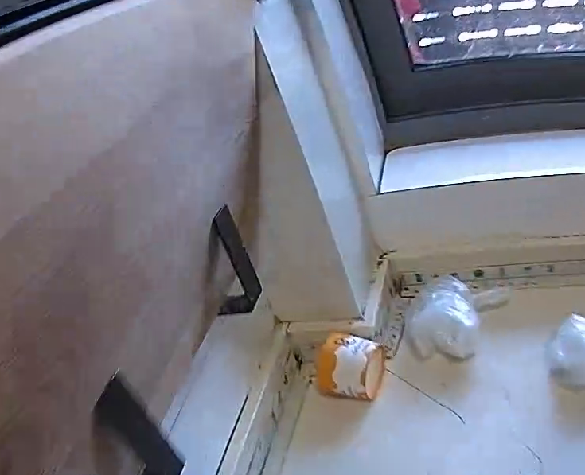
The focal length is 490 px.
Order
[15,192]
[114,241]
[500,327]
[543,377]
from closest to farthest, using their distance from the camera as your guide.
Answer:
[15,192]
[114,241]
[543,377]
[500,327]

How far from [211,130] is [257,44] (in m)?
0.091

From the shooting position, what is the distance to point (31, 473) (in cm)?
14.2

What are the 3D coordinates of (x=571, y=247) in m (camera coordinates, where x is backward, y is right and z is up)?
(-0.443, 0.281, 0.003)

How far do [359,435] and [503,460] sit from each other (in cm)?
12.5

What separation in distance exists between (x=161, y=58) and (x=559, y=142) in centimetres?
43.5

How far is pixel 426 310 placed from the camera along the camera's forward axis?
417 mm

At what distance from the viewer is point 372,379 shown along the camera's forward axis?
40.3 cm

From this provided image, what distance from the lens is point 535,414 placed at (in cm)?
34.1

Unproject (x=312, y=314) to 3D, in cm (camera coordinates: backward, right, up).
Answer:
(-46.1, 1.9, -7.3)

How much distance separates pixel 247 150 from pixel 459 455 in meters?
0.277

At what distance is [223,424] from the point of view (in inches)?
14.55

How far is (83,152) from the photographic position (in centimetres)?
16.2

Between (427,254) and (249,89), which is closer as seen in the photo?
(249,89)

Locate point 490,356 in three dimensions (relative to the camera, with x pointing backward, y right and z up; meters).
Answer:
(-0.408, 0.180, -0.101)

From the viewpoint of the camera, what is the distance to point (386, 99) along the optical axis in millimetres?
582

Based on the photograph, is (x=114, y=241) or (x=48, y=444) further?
(x=114, y=241)

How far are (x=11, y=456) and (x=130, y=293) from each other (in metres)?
0.092

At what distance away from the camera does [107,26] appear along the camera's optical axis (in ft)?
0.529

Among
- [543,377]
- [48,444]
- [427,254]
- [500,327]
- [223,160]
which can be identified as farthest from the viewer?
[427,254]

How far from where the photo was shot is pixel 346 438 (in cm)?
38.7

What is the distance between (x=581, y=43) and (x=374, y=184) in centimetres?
32.1

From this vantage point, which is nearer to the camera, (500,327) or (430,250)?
(500,327)
